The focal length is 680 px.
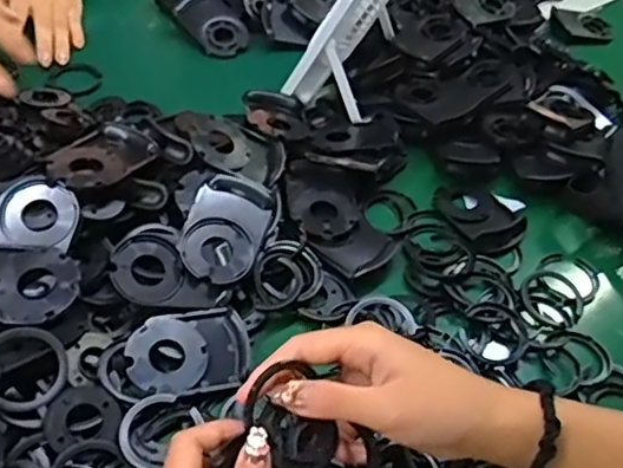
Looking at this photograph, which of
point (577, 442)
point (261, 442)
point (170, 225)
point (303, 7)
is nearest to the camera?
point (261, 442)

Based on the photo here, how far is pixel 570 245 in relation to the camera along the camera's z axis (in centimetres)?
60.4

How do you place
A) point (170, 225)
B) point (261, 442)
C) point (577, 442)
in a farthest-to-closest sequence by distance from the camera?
point (170, 225) → point (577, 442) → point (261, 442)

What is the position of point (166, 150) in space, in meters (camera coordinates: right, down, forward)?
(-0.114, -0.066, 0.537)

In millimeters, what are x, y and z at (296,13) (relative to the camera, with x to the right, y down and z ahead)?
(-16, -242, 743)

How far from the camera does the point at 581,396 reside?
0.474 metres

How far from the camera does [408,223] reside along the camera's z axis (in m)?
0.577

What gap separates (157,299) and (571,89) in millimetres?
468

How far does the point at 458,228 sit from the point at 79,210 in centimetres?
30.1

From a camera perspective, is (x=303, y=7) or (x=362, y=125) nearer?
(x=362, y=125)

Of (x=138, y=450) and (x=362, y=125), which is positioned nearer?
(x=138, y=450)

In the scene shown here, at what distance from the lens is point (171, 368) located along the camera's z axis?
0.459 metres

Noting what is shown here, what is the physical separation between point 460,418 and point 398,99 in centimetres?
37.5

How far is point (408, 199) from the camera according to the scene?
59.6 centimetres

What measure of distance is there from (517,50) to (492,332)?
1.088ft

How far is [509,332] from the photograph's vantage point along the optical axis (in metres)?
0.504

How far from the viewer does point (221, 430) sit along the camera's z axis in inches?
14.25

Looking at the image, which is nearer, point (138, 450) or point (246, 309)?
point (138, 450)

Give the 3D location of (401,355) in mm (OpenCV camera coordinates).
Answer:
(50, 66, 369)

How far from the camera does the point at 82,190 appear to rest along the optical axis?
1.598ft

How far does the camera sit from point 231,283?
0.489 metres

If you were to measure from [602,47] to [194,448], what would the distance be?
70.8 cm

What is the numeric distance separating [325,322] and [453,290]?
0.105 meters
